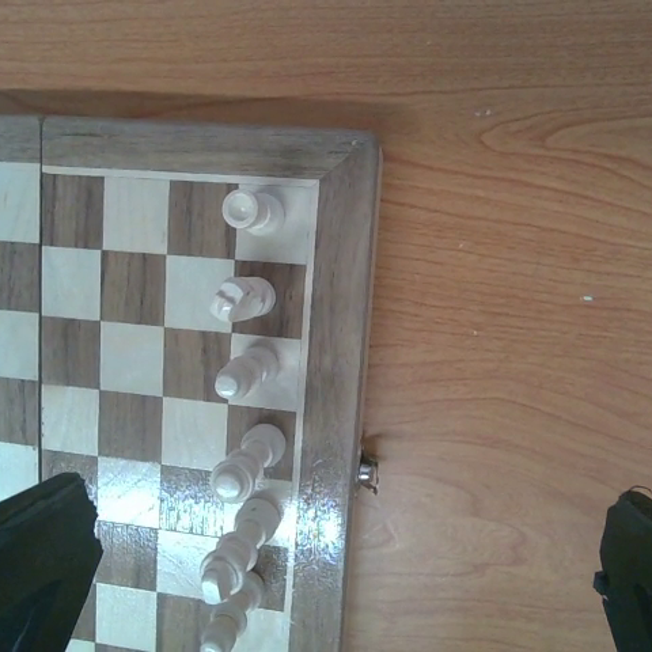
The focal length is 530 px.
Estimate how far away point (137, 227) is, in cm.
22.3
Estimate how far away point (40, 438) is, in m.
0.240
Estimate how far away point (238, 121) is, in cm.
23.7
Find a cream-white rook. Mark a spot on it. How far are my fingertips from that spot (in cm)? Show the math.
Where the fingertips would meet: at (352, 513), depth ≈ 9.5 cm
Cream-white rook: at (235, 476), depth ≈ 17.9 cm
Forward = object depth - fingertip depth = 17.9 - 9.5 = 8.4 cm
Right of the fingertips ≈ -3.9 cm
Down from the fingertips ≈ 1.7 cm
Distance = sqrt(forward^2 + right^2 + down^2) = sqrt(8.4^2 + (-3.9)^2 + 1.7^2) = 9.4 cm
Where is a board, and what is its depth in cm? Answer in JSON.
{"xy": [72, 254], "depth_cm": 22.8}
